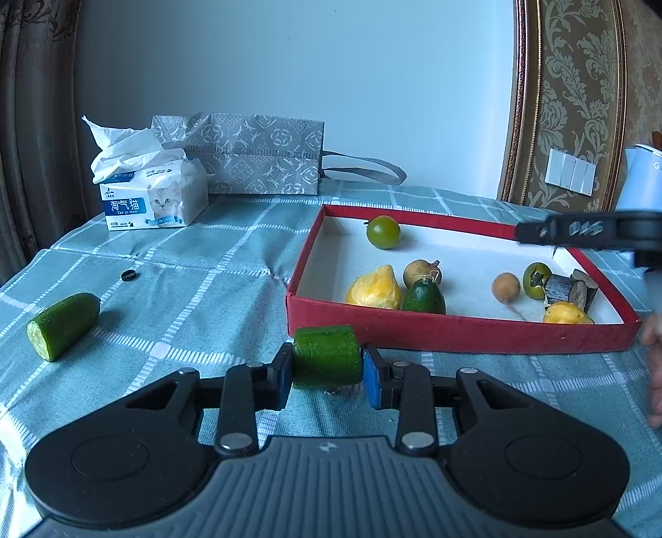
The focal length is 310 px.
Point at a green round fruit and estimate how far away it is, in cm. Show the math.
Location: (384, 232)
Edges: (366, 232), (400, 232)
Size in the image = 400 - 366 = 34 px
Physical size ≈ 3.6 cm
Depth = focal length · physical size / size in the image = 310 · 3.6 / 34 = 32.8 cm
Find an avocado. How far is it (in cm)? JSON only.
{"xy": [424, 296], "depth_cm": 19.3}
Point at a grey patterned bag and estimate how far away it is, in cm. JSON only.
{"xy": [257, 155], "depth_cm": 45.0}
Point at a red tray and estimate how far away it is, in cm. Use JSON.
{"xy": [455, 331], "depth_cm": 18.3}
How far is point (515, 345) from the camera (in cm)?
18.6
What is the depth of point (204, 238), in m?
0.34
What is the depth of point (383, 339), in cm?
19.3
